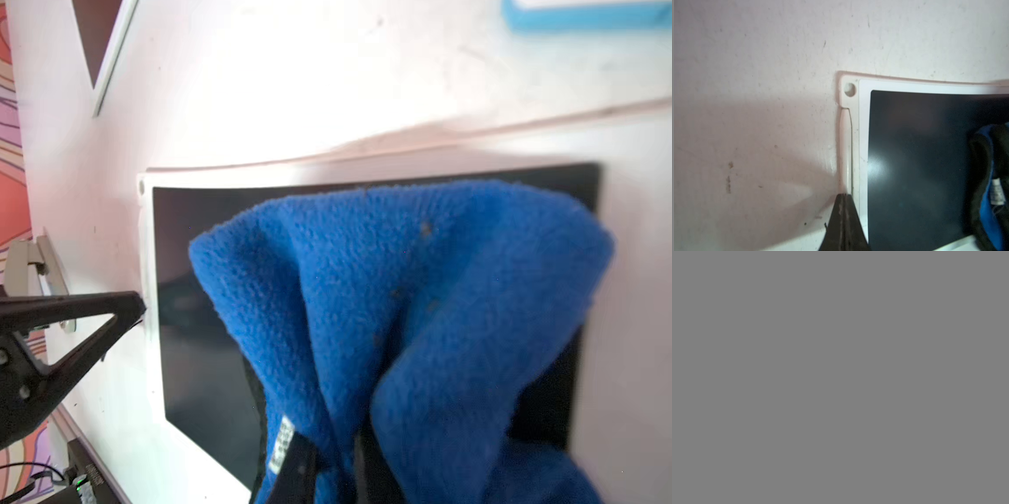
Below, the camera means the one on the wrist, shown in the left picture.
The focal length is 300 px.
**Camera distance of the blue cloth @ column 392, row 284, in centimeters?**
Around 7.1 centimeters.

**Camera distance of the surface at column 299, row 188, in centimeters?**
Around 11.5 centimeters.

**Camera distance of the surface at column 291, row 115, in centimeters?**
Around 11.5 centimeters.

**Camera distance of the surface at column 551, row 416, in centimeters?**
Around 6.9 centimeters.

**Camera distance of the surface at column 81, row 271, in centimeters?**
Around 32.1 centimeters.

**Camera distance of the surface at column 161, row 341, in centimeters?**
Around 20.4 centimeters.

